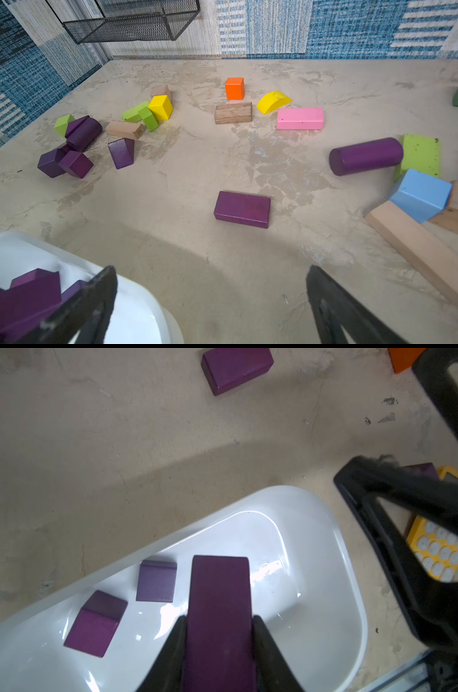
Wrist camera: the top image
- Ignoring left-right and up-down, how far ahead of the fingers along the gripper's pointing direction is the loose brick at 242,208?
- Still 0.110 meters.
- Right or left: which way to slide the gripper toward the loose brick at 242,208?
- Should be right.
